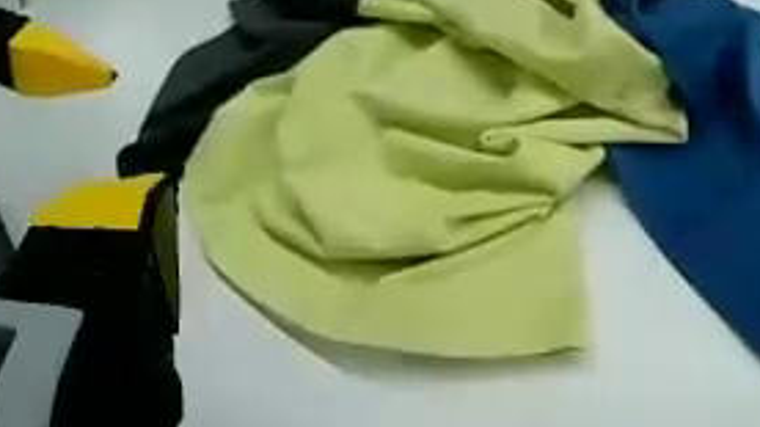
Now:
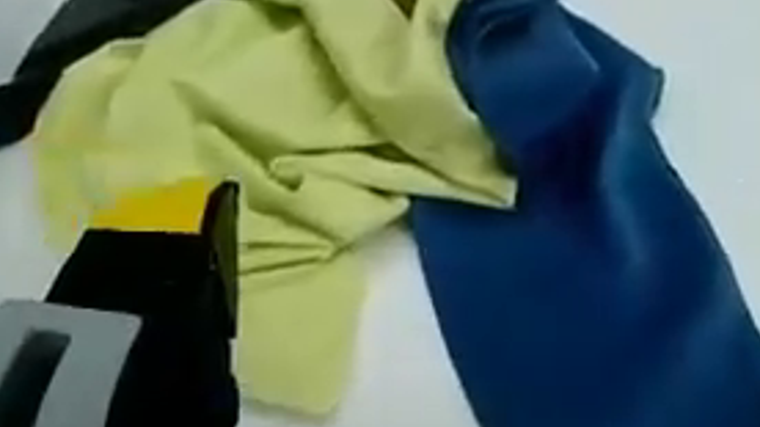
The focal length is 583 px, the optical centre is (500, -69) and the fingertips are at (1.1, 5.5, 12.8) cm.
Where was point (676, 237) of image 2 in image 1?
out of view
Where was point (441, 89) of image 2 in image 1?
[624, 42]
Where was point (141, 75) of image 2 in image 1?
[304, 102]
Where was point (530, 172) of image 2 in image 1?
[695, 107]
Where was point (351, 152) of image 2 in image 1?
[543, 120]
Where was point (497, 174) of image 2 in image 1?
[672, 111]
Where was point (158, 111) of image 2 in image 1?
[336, 126]
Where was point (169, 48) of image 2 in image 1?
[323, 75]
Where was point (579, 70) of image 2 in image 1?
[719, 14]
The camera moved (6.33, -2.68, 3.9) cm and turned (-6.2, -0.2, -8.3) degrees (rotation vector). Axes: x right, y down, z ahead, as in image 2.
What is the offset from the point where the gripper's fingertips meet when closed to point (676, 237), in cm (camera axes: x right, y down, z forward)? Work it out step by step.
In image 1: out of view, so can't triangulate
Depth ~ 17.7 cm
Right of the camera ~ 6.1 cm
Down from the camera ~ 10.7 cm
From the fingertips = (right, down, depth) - fingertips = (6.1, 10.7, 17.7) - (1.1, 5.5, 12.8) = (5.0, 5.2, 4.9) cm
Between the fingers? no
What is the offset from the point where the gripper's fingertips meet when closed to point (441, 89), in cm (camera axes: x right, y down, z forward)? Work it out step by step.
In image 1: (624, 42)
Lens distortion: small
Without the rotation = (624, 42) rotated by (6.2, 0.2, 8.3) degrees = (612, -6)
Disparity in x = 612 - 441 = 171 px
Pixels from centre = 612 - 500 = 112 px
Depth = (focal length * move right - pixels from centre * move ahead) / disparity = (583 * 6.33 - 112 * 3.9) / 171 = (3690.39 - 436.8) / 171 = 3253.59 / 171 = 19.0 cm
Right of the camera ~ -2.0 cm
Down from the camera ~ 5.3 cm
From the fingertips = (right, down, depth) - fingertips = (-2.0, 5.3, 19.0) - (1.1, 5.5, 12.8) = (-3.1, -0.2, 6.2) cm
Between the fingers? no
